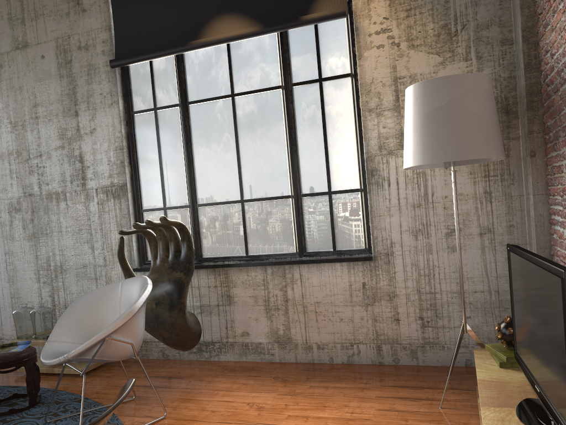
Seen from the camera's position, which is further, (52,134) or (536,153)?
(52,134)

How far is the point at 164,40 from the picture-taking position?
15.9 feet

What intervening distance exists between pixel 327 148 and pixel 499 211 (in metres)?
1.57

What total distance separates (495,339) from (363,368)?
3.68 feet

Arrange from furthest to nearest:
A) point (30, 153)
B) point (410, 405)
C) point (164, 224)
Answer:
point (30, 153), point (164, 224), point (410, 405)

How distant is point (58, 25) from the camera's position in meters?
5.31

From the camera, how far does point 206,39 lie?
4.59 metres

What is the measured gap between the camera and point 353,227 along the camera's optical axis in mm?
4489

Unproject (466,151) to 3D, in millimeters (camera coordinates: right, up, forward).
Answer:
(1194, 496, 3183)

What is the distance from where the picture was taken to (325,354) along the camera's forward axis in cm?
455

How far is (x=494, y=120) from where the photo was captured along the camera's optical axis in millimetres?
3275

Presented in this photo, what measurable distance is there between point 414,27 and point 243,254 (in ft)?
8.43

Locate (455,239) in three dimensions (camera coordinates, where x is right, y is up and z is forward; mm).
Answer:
(1443, -92, 4105)

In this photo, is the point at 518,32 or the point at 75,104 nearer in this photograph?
the point at 518,32

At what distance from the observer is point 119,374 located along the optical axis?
187 inches

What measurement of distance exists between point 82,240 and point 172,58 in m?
2.19

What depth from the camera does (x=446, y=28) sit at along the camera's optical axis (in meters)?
4.02

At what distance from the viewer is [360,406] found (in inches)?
139

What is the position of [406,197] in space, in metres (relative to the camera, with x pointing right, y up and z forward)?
(1.06, 0.26, 4.22)

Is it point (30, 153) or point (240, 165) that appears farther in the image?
point (30, 153)

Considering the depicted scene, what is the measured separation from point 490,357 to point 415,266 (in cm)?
112

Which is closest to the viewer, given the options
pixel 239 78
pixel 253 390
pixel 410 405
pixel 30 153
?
pixel 410 405

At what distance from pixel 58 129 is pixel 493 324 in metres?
4.81
